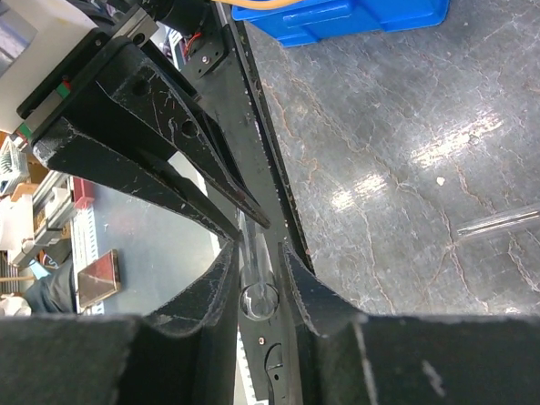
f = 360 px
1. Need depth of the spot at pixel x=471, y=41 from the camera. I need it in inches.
11.9 in.
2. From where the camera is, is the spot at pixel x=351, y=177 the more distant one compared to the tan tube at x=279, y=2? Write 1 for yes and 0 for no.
1
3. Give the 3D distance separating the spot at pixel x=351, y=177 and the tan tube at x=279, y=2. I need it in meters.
0.176 m.
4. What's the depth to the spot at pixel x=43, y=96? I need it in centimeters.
14.4 cm.
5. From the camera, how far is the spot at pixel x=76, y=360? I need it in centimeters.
3.1 cm.
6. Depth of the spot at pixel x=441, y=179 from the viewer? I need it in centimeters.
30.7 cm.
